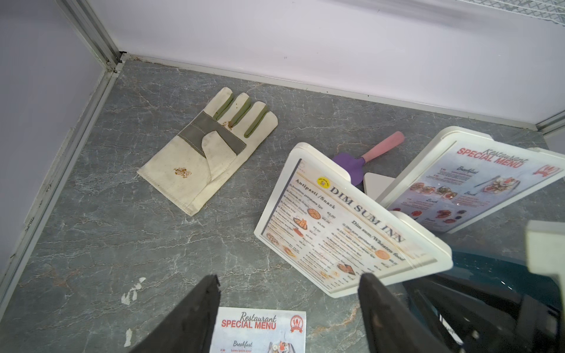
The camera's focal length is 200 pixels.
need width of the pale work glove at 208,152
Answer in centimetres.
Around 13 cm, I'd say.
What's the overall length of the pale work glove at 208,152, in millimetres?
Approximately 244 mm.
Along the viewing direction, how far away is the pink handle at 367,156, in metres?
Roughly 0.43 m from the viewpoint.
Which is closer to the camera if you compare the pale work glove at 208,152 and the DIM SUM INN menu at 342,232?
The DIM SUM INN menu, it seems.
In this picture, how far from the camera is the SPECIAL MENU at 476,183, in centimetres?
It's about 27 cm away.
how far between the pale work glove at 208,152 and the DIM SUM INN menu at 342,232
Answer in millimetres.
Around 287 mm.
